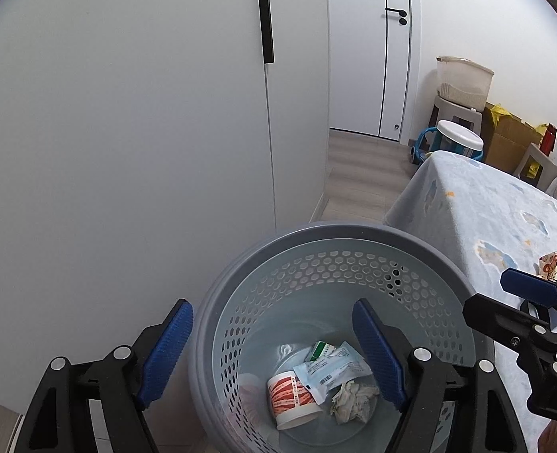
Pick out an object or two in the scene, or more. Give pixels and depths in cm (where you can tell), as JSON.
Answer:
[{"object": "grey perforated trash basket", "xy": [311, 232], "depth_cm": 25.8}, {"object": "red-patterned wrapper", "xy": [549, 261]}, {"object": "light blue patterned cloth", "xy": [490, 212]}, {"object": "red-and-white paper cup", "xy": [291, 397], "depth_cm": 28.7}, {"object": "crumpled tissue", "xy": [353, 401], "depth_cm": 28.7}, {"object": "stool", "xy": [457, 109], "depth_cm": 100.8}]

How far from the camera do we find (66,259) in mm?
130

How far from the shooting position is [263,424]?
0.26 metres

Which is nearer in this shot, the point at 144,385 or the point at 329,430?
the point at 144,385

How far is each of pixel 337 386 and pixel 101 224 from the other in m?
0.38

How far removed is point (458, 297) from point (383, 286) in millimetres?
105

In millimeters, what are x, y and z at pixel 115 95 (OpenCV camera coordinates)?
(-125, -105, 139)

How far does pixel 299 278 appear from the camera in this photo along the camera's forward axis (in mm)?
289

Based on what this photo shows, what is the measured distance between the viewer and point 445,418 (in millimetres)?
124

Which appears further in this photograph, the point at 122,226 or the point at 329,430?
the point at 329,430

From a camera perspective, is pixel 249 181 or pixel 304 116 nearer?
pixel 249 181

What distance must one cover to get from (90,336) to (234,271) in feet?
0.50

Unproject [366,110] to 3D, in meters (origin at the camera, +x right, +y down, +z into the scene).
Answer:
(0.639, -0.853, 1.575)

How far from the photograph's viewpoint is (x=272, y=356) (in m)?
0.34

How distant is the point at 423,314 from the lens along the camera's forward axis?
23.9 cm

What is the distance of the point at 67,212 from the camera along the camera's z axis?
127 millimetres

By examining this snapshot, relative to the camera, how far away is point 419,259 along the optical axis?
0.759ft

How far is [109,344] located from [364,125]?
1.90m
